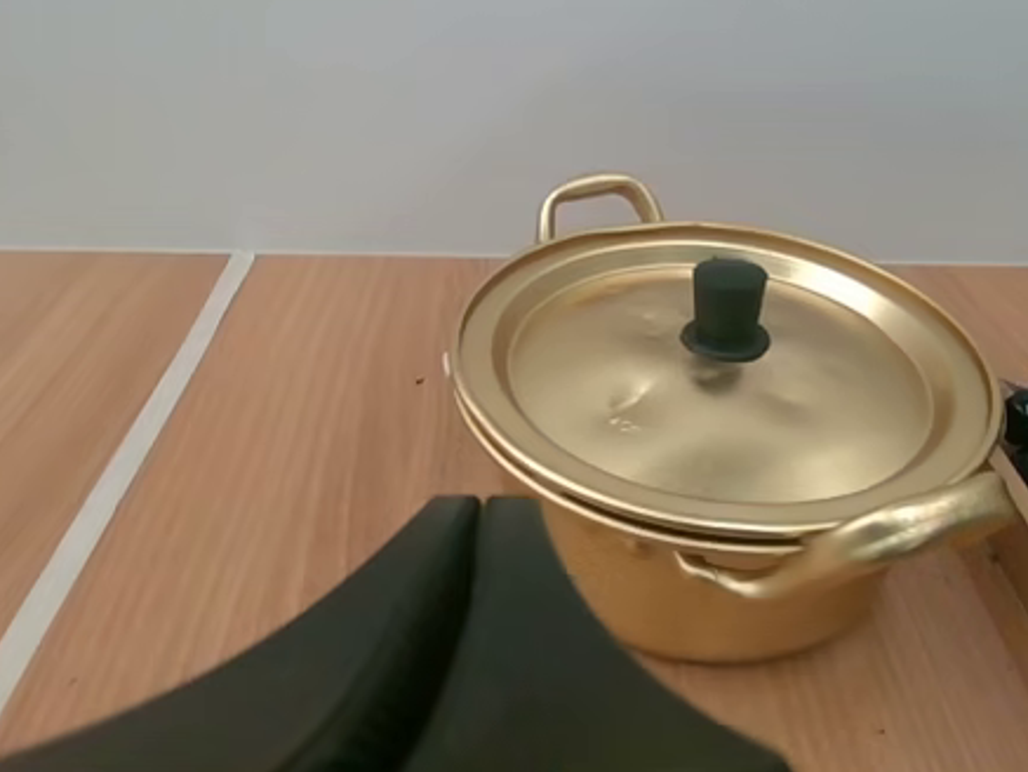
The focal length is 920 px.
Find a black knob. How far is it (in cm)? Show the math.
Position in the image: (725, 333)
Edge pixels: (725, 260), (725, 361)
Span in pixels = 361 - 260 = 101 px
Physical span ≈ 3.1 cm
Distance from the camera = focal length * physical span / span in pixels = 920 * 3.1 / 101 = 28.2 cm
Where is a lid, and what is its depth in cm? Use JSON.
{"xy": [721, 380], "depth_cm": 27.4}
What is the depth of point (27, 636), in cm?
27.7
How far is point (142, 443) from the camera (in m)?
0.36
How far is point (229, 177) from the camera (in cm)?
47.3
